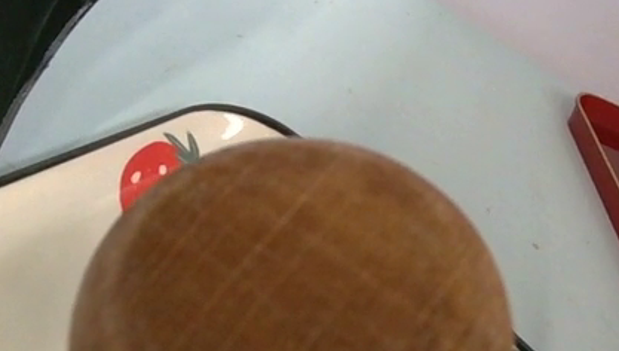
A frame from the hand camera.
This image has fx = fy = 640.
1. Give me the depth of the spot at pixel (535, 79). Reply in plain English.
Maybe 539mm.
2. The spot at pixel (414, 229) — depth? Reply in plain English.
The depth is 67mm.
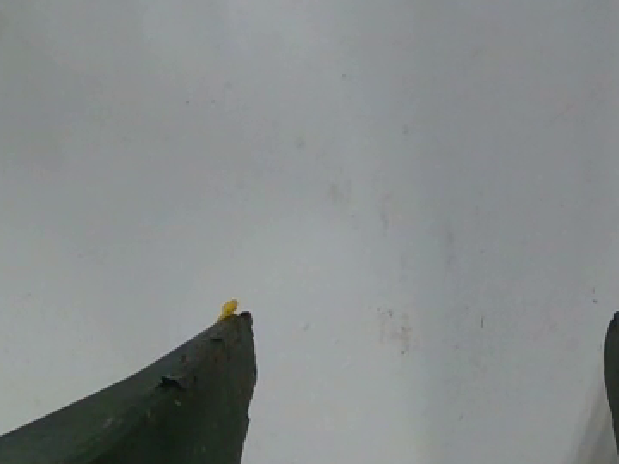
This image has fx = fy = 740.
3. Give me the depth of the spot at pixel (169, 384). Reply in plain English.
Maybe 109mm.
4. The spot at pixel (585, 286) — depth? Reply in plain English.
The depth is 203mm.
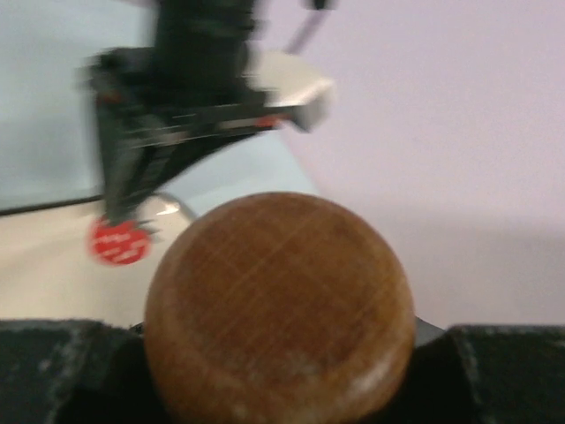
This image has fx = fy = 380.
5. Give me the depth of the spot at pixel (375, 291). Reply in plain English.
Maybe 63mm.
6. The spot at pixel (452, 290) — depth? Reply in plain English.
The depth is 613mm.
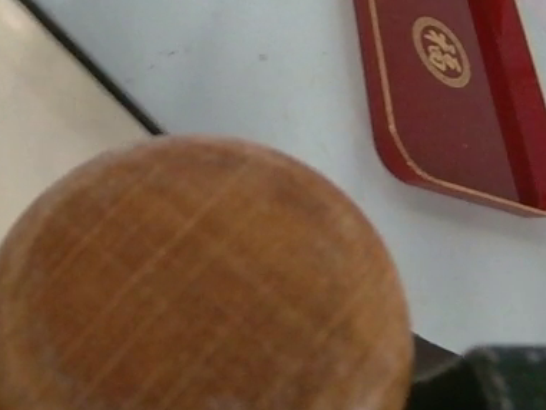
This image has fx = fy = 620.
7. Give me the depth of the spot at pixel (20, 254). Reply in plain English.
Maybe 70mm.
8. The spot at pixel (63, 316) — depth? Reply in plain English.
The depth is 64mm.
